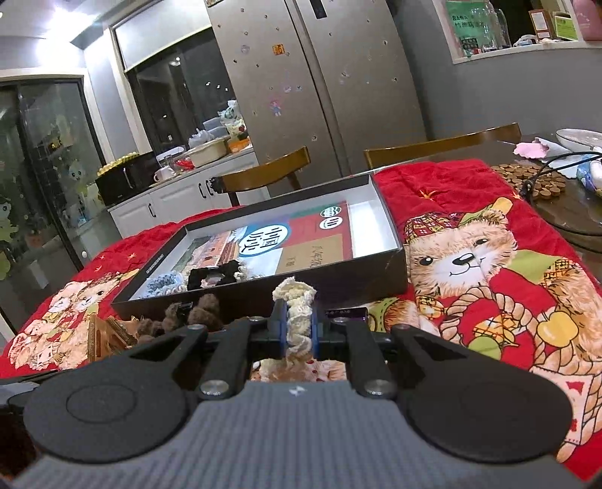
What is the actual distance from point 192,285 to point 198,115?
224.2cm

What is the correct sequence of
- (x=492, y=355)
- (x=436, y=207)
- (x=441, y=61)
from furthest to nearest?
(x=441, y=61)
(x=436, y=207)
(x=492, y=355)

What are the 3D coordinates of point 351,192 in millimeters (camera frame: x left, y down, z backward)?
(-78, -69, -403)

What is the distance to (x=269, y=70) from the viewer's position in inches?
48.78

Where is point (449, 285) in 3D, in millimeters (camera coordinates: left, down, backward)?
(-123, 38, -203)

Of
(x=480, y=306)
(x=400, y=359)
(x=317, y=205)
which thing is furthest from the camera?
(x=317, y=205)

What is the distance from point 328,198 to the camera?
41.4 cm

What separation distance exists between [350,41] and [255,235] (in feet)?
4.292

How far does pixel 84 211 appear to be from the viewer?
196.4 centimetres

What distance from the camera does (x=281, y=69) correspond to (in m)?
1.237

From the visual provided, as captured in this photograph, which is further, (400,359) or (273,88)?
(273,88)

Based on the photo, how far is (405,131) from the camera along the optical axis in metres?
1.362

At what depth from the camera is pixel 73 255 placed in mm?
1574

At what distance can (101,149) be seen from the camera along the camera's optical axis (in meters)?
2.039

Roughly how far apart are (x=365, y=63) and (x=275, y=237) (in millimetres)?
1288

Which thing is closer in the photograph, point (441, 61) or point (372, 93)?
point (441, 61)

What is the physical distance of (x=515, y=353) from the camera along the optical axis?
0.123 m

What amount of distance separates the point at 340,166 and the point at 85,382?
4.923 ft

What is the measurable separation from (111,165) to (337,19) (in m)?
1.919

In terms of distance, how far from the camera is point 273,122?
53.41 inches

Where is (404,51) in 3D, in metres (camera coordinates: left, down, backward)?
(-0.570, -1.002, -1.177)

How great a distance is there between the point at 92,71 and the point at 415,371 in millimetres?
3060

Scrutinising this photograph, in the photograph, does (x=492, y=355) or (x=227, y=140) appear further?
(x=227, y=140)
